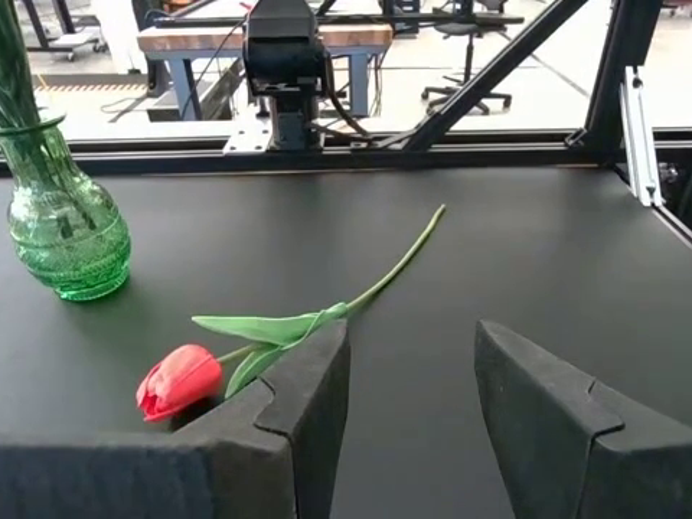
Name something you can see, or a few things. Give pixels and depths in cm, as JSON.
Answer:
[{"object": "red tulip", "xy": [182, 378], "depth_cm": 25.9}]

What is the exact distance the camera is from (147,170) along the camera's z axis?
0.554m

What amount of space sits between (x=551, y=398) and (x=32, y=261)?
0.363 meters

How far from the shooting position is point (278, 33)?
459mm

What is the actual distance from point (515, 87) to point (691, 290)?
3.564 meters

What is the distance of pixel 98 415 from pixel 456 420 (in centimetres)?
20.5

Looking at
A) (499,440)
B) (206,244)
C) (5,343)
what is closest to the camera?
(499,440)

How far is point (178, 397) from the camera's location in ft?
0.840

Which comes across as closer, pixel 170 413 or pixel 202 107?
pixel 170 413

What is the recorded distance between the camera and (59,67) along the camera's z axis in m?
4.531

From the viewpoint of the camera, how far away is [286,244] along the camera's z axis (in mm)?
415

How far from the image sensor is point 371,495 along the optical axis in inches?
8.90

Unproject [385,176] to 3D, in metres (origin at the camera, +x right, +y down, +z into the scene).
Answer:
(0.044, -0.091, 0.516)

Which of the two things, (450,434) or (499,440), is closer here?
(499,440)

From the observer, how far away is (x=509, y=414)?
0.082 m

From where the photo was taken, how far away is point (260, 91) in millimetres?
505

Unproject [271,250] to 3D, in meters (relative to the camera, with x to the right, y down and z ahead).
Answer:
(-0.064, -0.008, 0.409)

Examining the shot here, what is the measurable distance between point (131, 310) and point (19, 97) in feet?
0.501
